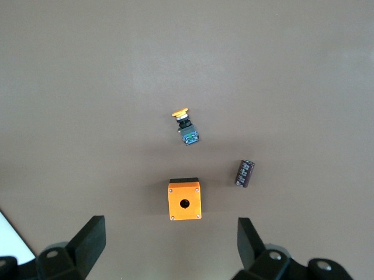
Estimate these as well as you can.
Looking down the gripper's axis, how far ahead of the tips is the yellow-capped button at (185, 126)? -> roughly 360 millimetres
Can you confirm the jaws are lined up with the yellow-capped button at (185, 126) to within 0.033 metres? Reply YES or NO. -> NO
